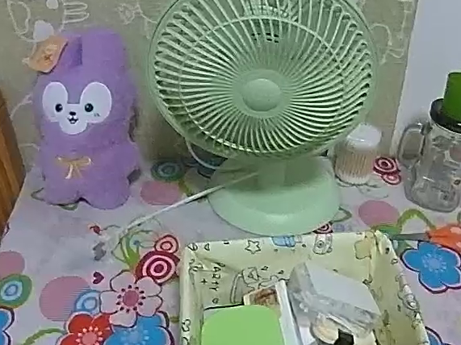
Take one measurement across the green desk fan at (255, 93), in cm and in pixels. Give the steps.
Real span ≈ 21.1 cm
Opposite edges: (148, 64), (357, 122)
Span in the image = √((357 − 148)² + (122 − 64)²) = 217 px
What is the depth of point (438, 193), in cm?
61.0
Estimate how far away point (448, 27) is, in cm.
59.5
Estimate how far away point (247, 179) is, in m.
0.641
